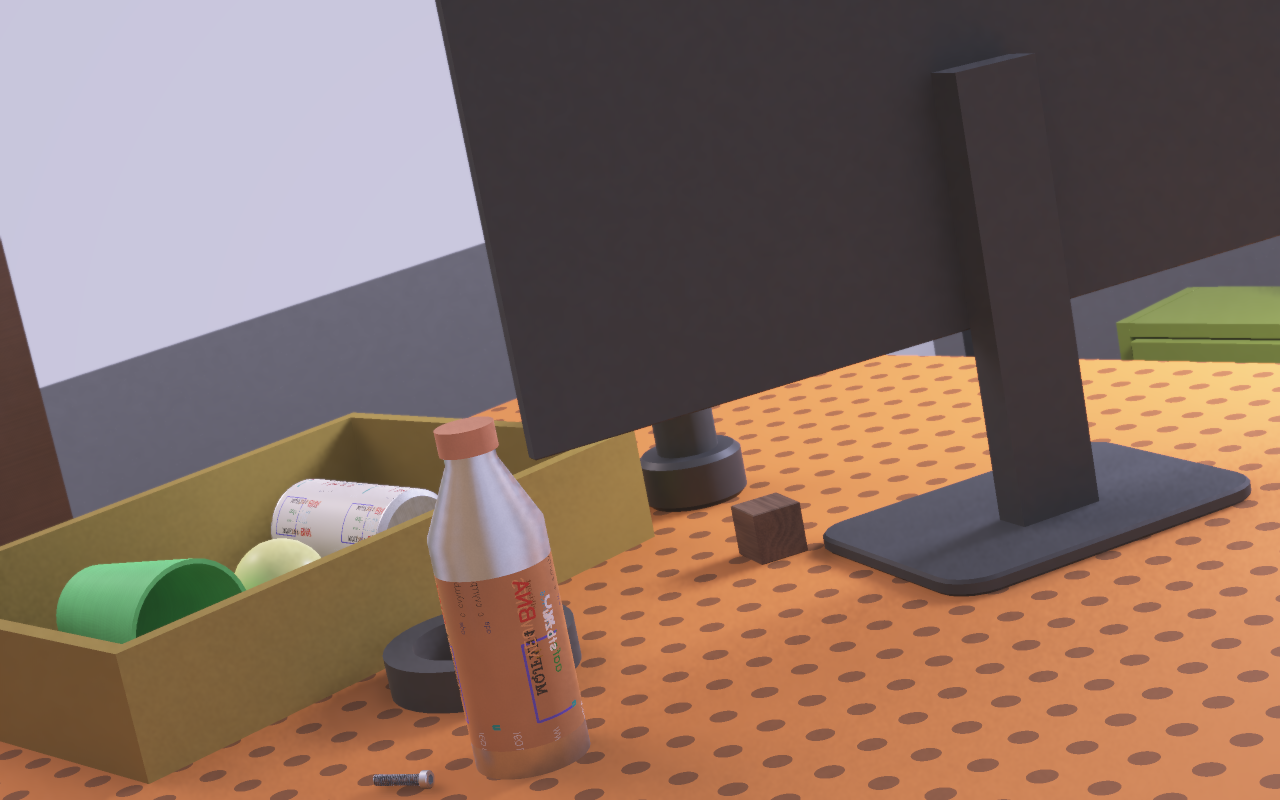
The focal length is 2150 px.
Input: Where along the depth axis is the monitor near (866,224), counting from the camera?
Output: 1.2 metres
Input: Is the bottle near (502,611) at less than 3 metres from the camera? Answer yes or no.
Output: yes
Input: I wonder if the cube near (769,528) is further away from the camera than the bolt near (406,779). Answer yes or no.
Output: yes
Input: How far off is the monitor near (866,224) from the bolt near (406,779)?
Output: 0.4 metres
